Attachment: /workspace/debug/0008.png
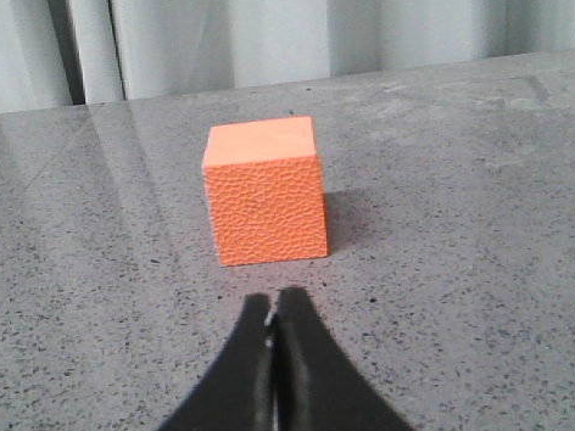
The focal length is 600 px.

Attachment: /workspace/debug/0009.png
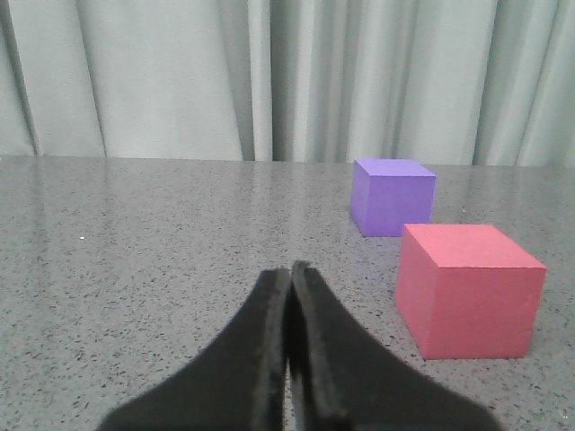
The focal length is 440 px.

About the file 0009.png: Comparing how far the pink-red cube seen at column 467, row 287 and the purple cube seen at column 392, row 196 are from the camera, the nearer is the pink-red cube.
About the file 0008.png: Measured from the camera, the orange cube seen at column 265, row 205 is 309 mm away.
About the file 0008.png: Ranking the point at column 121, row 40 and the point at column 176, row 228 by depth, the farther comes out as the point at column 121, row 40.
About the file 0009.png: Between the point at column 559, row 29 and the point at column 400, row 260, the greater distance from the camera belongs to the point at column 559, row 29.
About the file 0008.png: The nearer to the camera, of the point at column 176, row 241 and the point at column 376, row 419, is the point at column 376, row 419.
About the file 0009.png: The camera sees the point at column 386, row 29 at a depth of 618 mm.
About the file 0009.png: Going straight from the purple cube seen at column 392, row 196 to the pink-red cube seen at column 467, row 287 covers 167 mm.
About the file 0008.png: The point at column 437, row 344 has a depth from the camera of 255 mm.
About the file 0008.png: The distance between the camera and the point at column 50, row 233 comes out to 384 mm.
